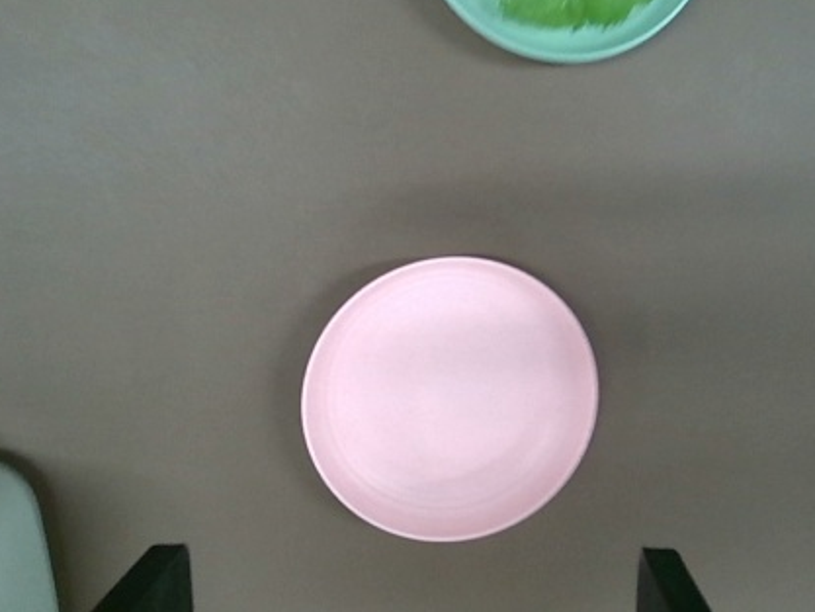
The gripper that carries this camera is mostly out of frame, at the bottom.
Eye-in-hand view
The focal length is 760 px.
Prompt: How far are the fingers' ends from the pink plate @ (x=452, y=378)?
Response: The gap from the gripper tips to the pink plate @ (x=452, y=378) is around 36.3 centimeters.

